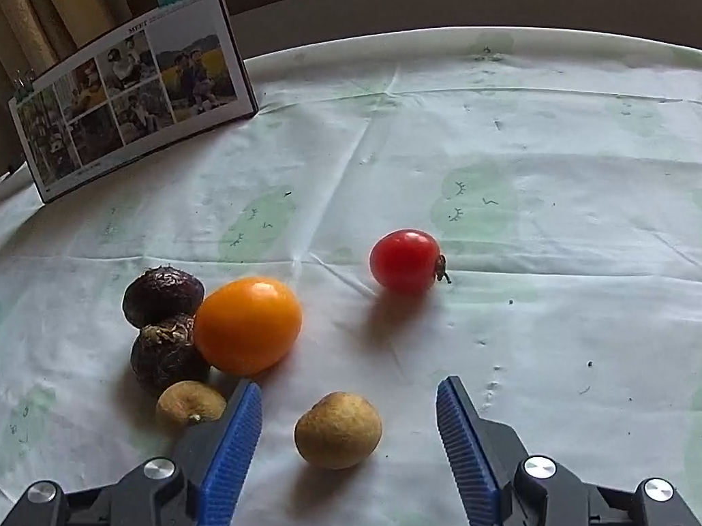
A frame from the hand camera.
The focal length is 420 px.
Suppose two grippers wait at opposite side edges of the image. Which one, right or left, has the shorter reach to the small tan fruit seen at [190, 405]? Left
Interpolating halfway from the brown round fruit seen at [338, 430] toward the small tan fruit seen at [190, 405], is the new point to the left or right of where you started? Left
To move the view from the orange fruit seen at [249, 325] over to the red tomato seen at [405, 261], should the camera pan right or left? Right
